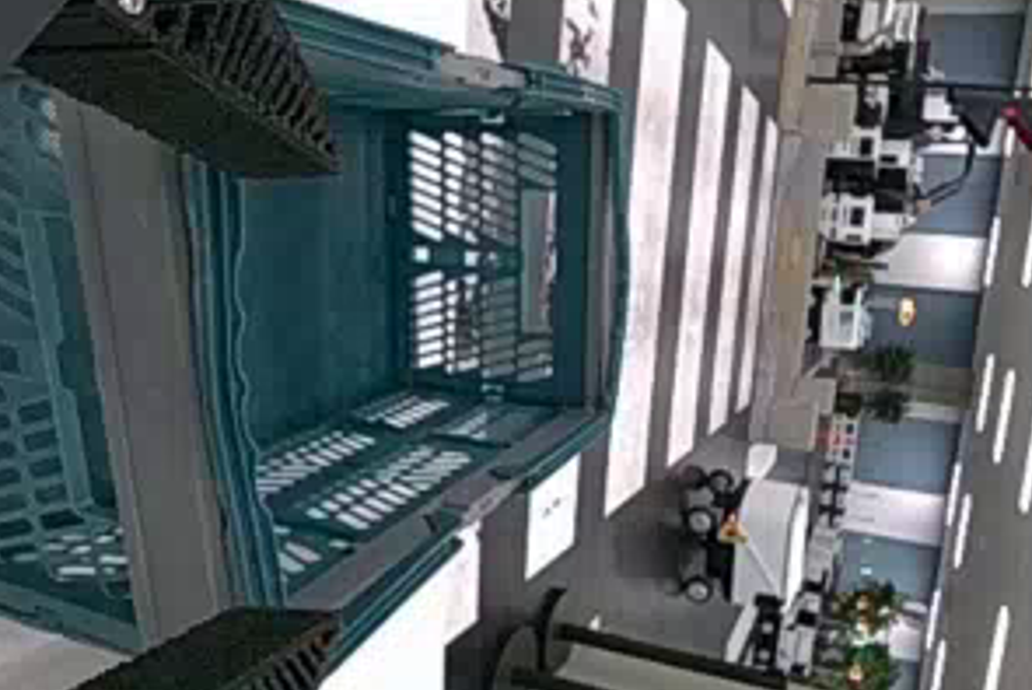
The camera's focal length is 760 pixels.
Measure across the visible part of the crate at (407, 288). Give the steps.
Real size ≈ 19.6 cm
Edges: (405, 36), (405, 590)
Apparent size = 590 - 36 = 554 px
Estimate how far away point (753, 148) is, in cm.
521.8
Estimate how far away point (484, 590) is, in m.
2.33
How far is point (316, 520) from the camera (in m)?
0.32
